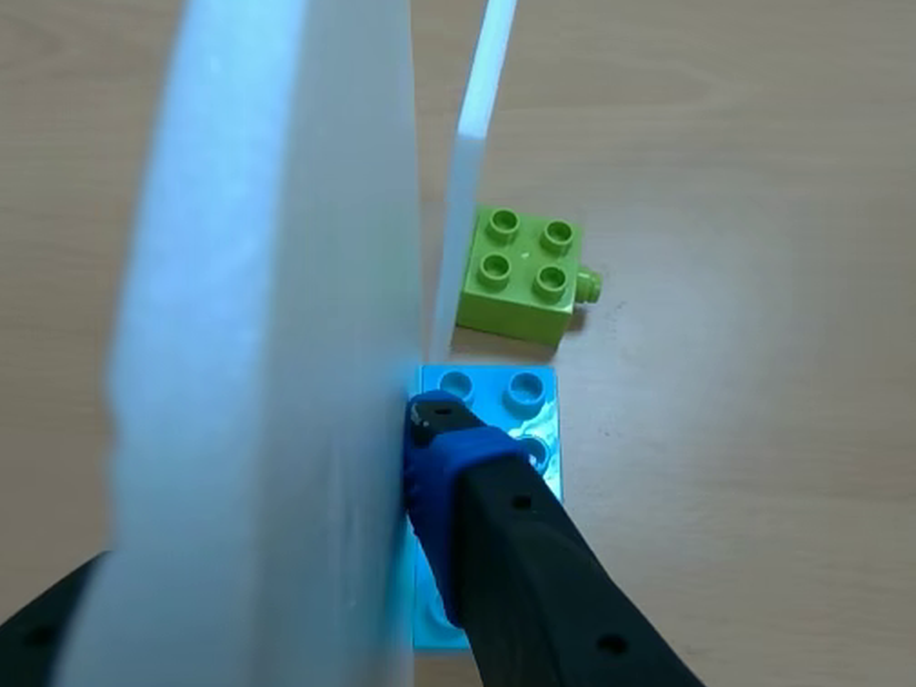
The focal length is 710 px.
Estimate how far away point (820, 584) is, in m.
0.198
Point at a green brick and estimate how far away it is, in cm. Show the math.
Location: (526, 277)
Edges: (520, 339), (546, 218)
Size in pixels = √((546 − 520)² + (339 − 218)²) = 124 px
Real size ≈ 3.6 cm
Distance from the camera = focal length × real size ÷ size in pixels = 710 × 3.6 ÷ 124 = 20.6 cm
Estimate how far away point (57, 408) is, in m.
0.206
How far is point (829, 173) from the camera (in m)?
0.258
